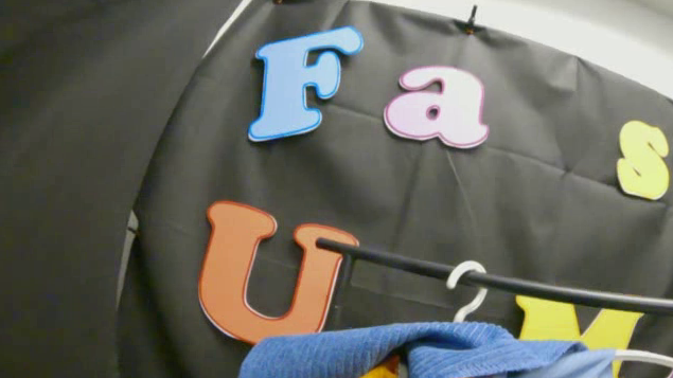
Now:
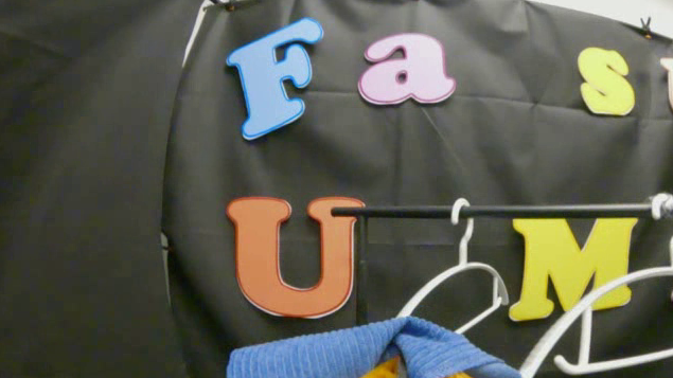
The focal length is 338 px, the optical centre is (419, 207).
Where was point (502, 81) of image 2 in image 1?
[538, 139]
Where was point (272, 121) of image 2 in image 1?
[284, 127]
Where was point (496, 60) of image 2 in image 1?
[536, 116]
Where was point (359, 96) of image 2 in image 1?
[383, 123]
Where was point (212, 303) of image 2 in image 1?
[165, 303]
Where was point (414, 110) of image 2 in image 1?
[438, 152]
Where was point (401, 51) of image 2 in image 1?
[438, 84]
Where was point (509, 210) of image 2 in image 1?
[518, 284]
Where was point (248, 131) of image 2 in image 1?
[255, 132]
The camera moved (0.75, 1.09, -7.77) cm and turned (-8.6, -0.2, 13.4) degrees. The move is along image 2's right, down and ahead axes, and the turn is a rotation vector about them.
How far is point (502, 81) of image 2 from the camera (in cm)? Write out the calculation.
Same point in image 1: (538, 139)
Lens distortion: too large to triangulate
Estimated depth ≈ 72.8 cm
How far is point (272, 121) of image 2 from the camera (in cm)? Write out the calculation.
Same point in image 1: (284, 127)
Lens distortion: too large to triangulate
Estimated depth ≈ 66.3 cm
